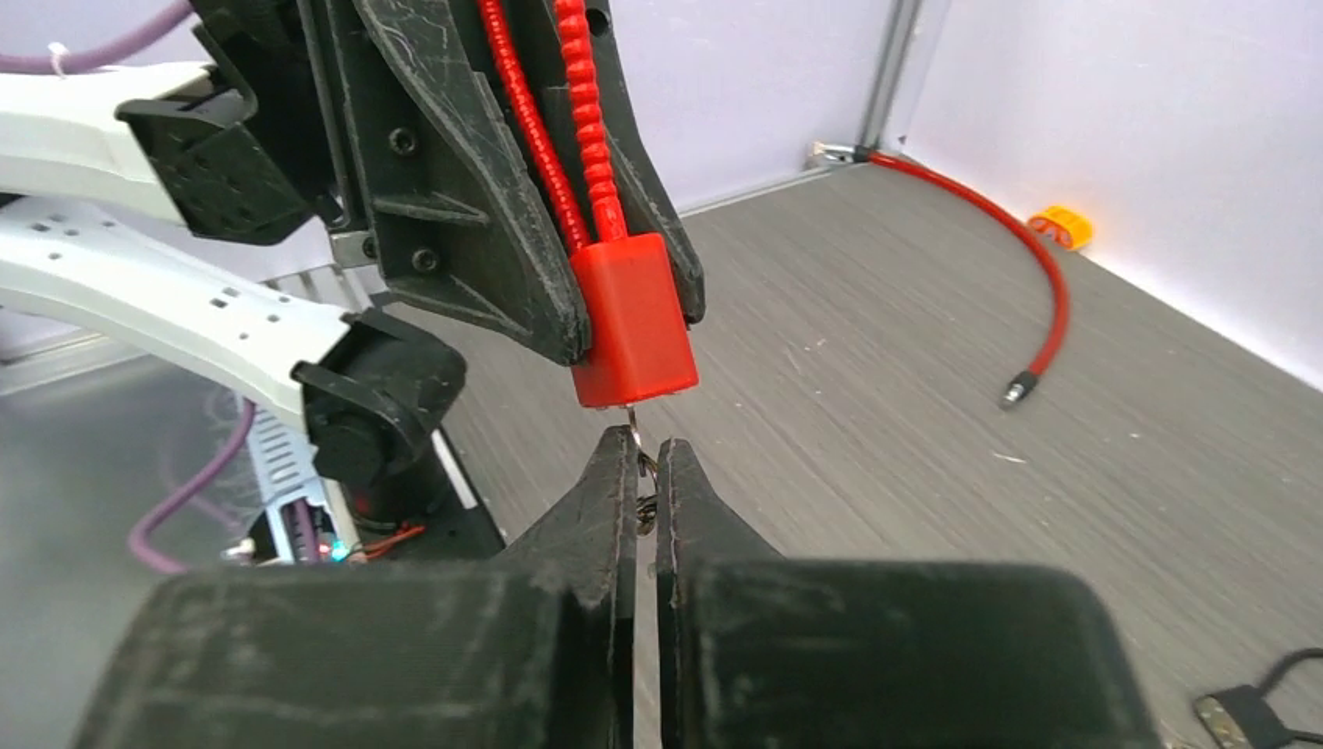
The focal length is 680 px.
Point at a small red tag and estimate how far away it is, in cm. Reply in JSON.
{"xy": [635, 367], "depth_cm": 12.7}
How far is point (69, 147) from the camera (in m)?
0.29
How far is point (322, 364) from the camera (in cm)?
37.3
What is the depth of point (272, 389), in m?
0.37
